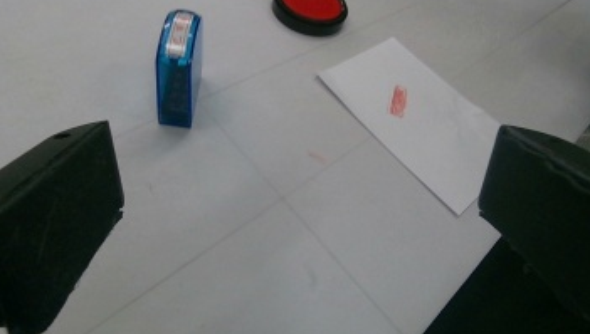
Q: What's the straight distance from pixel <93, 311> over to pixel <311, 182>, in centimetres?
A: 14.0cm
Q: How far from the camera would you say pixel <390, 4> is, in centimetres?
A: Looks like 38.0cm.
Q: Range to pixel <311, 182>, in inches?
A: 9.3in from the camera.
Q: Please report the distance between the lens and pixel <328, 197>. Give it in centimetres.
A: It's roughly 23.3cm from the lens.
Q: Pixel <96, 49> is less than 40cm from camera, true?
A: Yes
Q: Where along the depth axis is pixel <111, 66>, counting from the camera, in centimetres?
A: That's 24.7cm.
